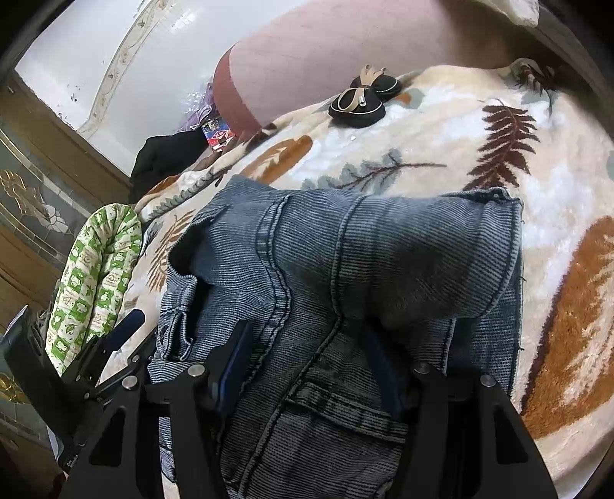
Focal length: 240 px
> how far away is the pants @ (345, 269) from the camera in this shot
approximately 9.3 centimeters
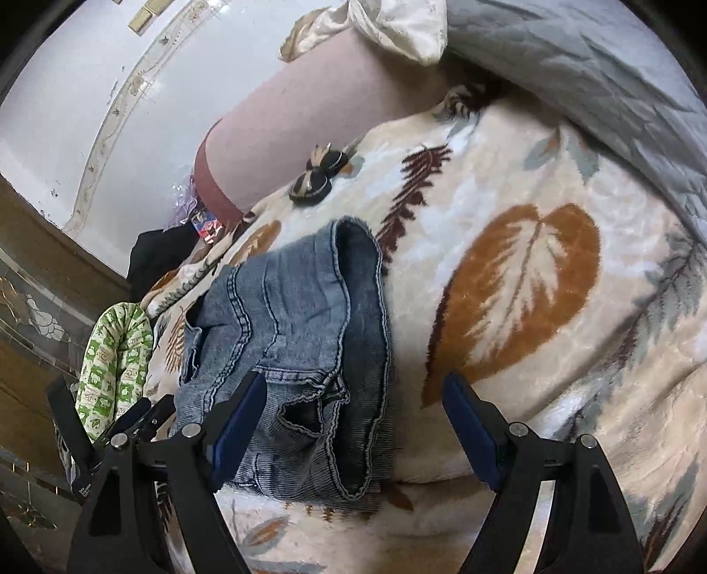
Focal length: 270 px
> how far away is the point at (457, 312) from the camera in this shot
approximately 17.7 centimeters
